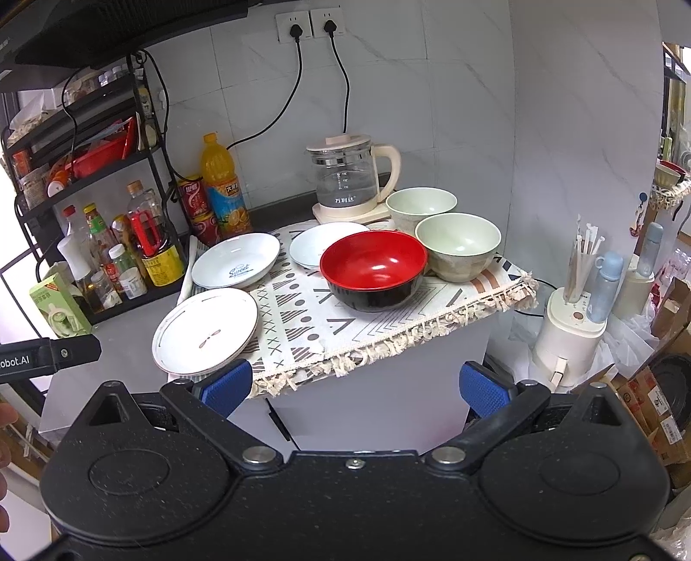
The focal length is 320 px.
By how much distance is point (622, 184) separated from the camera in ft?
2.168

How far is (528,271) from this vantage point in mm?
1194

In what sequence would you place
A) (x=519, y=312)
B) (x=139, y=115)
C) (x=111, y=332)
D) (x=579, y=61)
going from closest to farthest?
1. (x=139, y=115)
2. (x=111, y=332)
3. (x=579, y=61)
4. (x=519, y=312)

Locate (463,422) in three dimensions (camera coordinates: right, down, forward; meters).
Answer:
(0.329, 0.421, 0.877)

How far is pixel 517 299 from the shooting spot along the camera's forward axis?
1.696 ft

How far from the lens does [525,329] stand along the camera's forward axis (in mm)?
1029

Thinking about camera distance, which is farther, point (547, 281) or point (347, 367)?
point (547, 281)

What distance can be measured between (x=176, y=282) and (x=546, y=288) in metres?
1.232

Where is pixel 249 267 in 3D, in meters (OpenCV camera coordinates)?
(-0.221, -0.035, 0.648)

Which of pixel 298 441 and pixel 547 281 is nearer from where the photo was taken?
pixel 298 441

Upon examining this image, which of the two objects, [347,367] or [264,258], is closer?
[347,367]

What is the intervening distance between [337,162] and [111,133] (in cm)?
50.2

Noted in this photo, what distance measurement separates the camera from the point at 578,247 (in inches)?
26.81

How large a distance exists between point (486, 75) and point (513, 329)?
2.918 feet

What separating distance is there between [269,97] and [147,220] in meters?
0.406

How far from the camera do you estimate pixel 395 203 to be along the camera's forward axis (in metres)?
0.682

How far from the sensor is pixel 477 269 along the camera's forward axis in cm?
49.8

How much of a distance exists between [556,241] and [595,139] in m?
0.420

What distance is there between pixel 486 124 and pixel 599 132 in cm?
39.5

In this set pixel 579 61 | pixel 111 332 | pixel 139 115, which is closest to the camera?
pixel 139 115

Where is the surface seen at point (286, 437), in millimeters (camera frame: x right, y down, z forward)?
(-134, 301, 569)

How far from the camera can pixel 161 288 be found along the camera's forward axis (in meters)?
0.605

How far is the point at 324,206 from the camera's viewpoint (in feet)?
2.384
